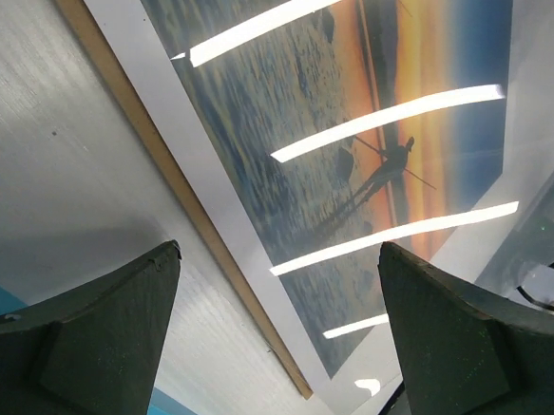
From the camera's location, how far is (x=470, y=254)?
39.5 centimetres

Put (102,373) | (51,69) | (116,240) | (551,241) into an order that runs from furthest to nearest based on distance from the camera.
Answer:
(551,241) > (116,240) > (51,69) > (102,373)

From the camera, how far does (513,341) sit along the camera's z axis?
6.2 centimetres

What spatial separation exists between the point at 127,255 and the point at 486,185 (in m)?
0.34

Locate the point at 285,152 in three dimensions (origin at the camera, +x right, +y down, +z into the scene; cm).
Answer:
(0.4, -2.6, 17.5)

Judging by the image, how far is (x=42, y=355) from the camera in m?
0.07

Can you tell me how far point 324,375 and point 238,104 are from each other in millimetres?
212

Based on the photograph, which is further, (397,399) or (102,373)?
(397,399)

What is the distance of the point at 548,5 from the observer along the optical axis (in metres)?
0.32

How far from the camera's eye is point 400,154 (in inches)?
9.38

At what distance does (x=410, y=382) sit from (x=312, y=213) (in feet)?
0.34

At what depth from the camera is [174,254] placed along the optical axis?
144 millimetres

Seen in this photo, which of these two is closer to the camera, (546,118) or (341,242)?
(341,242)

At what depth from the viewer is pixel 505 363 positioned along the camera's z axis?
6.4 cm

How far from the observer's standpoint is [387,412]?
0.40 m

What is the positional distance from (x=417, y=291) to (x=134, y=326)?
8.1 centimetres

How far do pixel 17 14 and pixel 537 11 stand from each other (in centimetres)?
37.2

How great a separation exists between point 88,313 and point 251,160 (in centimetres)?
9.8

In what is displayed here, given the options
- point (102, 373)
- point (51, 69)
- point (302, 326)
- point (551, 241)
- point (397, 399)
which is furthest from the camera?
point (551, 241)

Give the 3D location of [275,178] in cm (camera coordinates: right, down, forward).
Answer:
(-0.1, -1.4, 17.6)

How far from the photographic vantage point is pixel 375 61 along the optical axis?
7.65 inches

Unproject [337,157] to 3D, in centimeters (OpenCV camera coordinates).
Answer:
(3.3, -2.7, 20.0)

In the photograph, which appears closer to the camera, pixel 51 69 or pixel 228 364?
pixel 51 69
